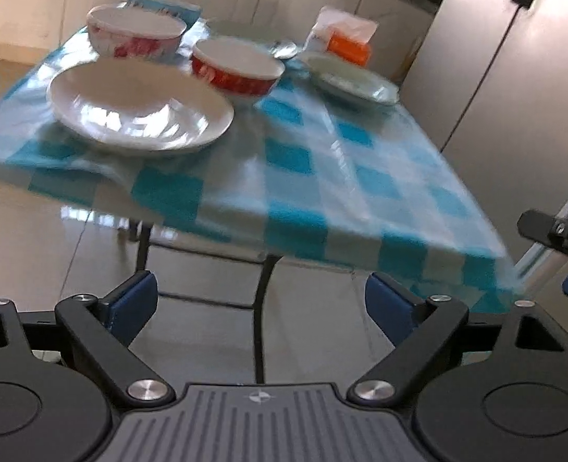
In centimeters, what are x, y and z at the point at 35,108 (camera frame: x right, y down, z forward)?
(-22.9, -10.8, 29.6)

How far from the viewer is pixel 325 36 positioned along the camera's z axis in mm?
670

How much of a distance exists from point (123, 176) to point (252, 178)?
0.112 m

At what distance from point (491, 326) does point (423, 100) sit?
1.139 meters

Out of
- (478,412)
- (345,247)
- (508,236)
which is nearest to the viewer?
(478,412)

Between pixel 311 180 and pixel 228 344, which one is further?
pixel 228 344

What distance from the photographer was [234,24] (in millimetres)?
620

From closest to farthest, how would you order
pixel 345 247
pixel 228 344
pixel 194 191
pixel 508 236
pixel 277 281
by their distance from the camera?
pixel 194 191, pixel 345 247, pixel 508 236, pixel 228 344, pixel 277 281

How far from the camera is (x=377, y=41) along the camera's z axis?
143.6 centimetres

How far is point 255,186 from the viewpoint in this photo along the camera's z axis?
0.330m

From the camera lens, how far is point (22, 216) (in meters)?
0.833

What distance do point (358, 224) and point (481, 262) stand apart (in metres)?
0.152

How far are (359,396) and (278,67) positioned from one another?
1.412 feet

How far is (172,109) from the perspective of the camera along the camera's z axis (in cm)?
36.4

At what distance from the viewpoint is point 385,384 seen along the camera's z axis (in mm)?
68

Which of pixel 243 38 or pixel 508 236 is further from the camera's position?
pixel 508 236

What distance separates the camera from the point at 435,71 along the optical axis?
3.404ft

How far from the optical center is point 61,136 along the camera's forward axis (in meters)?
0.281

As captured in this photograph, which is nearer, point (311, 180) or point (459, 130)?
point (311, 180)

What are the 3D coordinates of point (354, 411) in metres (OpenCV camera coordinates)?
(0.012, 0.031, 0.061)

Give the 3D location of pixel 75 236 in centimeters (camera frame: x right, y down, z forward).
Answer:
(-50.5, 2.3, 86.5)

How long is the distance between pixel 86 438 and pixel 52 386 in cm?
1.5

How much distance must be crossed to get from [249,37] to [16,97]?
0.441 metres
